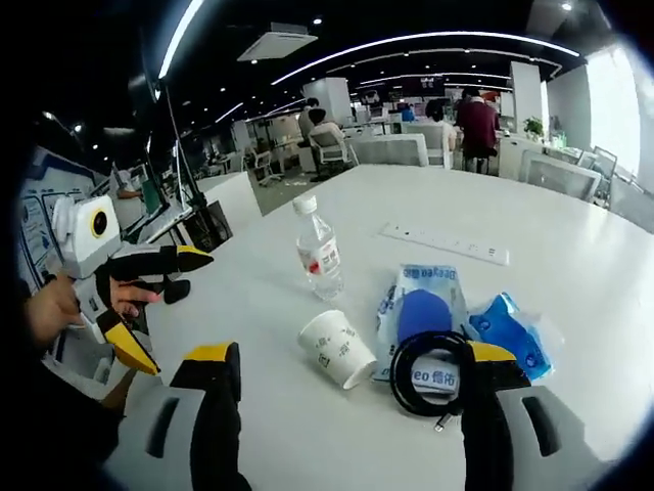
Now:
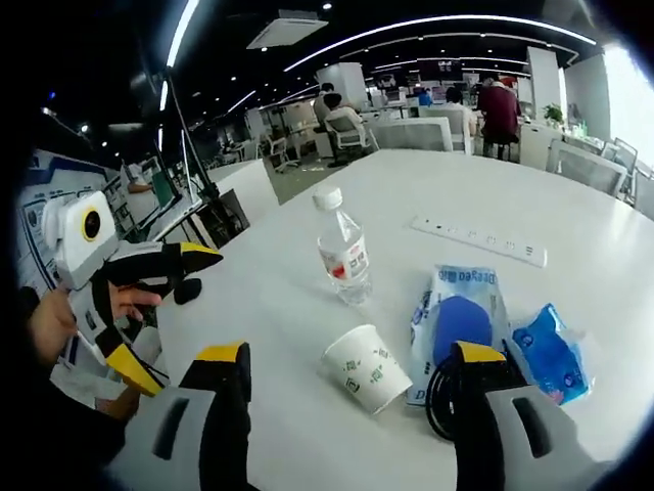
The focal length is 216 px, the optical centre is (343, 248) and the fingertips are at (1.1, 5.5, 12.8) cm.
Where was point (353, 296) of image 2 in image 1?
[327, 291]
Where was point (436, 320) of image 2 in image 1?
[400, 310]
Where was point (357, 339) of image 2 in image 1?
[327, 320]
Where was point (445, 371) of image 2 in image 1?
[406, 351]
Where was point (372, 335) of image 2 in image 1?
[341, 318]
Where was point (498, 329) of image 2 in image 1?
[457, 317]
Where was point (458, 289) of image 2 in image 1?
[421, 284]
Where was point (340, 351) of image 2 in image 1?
[313, 330]
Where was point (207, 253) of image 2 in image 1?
[200, 254]
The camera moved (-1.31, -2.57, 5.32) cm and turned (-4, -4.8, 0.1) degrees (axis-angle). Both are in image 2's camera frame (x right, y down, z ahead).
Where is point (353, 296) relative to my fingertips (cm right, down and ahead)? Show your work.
Same point in image 1: (327, 291)
Lens distortion: small
With the camera's turn undone = (327, 291) rotated by (4, 4.8, -0.1) degrees = (345, 275)
Parallax in y = 275 - 296 = -21 px
Pixels from centre = 275 - 248 = 27 px
Depth = (focal length * move down - pixels from centre * move ahead) / parallax = (216 * (-2.57) - 27 * 5.32) / (-21) = (-555.12 - 143.64) / (-21) = -698.76 / (-21) = 33.3 cm
Right of the camera ~ 1.4 cm
Down from the camera ~ 7.5 cm
From the fingertips = (right, down, depth) - fingertips = (1.4, 7.5, 33.3) - (1.1, 5.5, 12.8) = (0.3, 2.0, 20.5) cm
Between the fingers? no
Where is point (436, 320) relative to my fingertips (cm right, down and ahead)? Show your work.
Same point in image 1: (400, 310)
Lens distortion: too large to triangulate
Depth by eye ~ 27.8 cm
Right of the camera ~ 13.3 cm
Down from the camera ~ 10.4 cm
From the fingertips = (right, down, depth) - fingertips = (13.3, 10.4, 27.8) - (1.1, 5.5, 12.8) = (12.2, 4.9, 15.0) cm
Between the fingers? no
